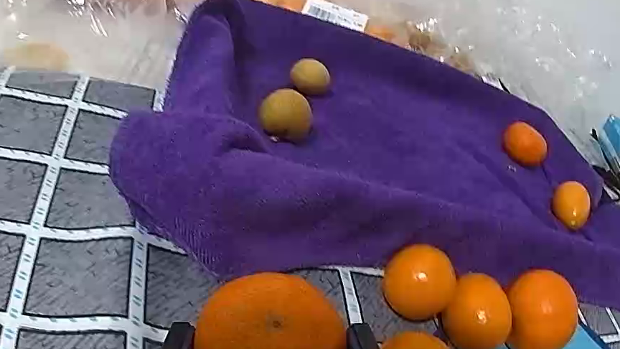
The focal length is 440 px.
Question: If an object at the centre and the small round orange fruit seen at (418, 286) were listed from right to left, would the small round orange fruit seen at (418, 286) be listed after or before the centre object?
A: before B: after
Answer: A

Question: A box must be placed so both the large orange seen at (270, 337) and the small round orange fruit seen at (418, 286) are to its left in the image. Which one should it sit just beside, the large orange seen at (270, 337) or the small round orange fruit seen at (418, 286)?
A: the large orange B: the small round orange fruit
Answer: B

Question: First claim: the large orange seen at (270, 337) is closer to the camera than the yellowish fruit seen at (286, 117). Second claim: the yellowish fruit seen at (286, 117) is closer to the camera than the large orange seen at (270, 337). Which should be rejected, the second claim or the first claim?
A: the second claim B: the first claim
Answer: A

